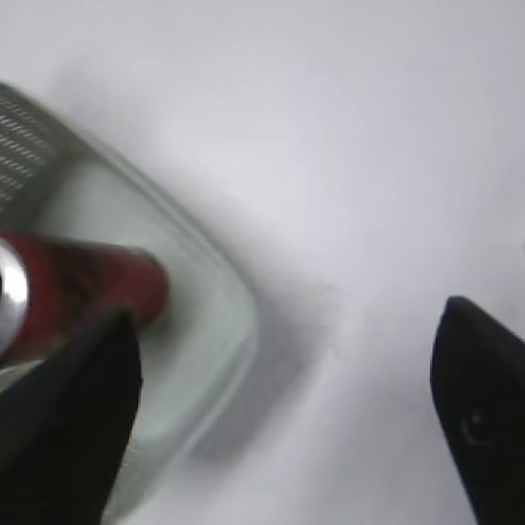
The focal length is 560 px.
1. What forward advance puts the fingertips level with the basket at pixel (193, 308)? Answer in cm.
24.0 cm.
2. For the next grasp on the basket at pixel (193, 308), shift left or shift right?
Left.
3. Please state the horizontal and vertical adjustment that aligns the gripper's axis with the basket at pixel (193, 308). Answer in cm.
Left: 6.2 cm; down: 14.1 cm.
